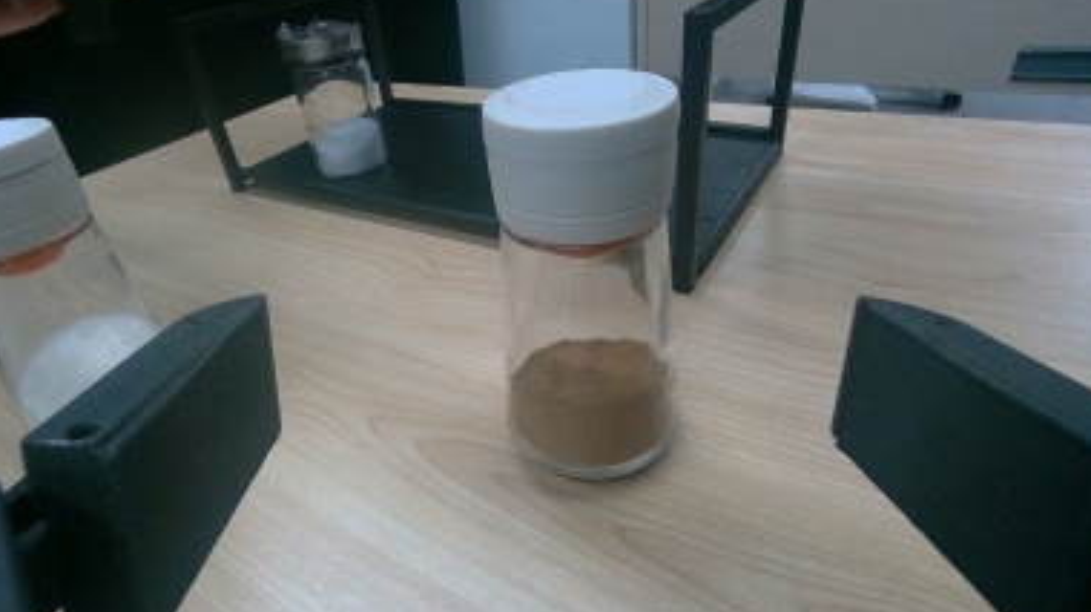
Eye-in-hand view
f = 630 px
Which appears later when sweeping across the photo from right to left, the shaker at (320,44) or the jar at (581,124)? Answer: the shaker
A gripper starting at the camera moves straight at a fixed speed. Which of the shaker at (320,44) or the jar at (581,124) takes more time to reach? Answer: the shaker
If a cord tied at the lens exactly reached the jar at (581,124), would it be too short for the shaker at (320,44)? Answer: yes
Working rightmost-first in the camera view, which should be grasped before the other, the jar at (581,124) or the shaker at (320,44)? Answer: the jar
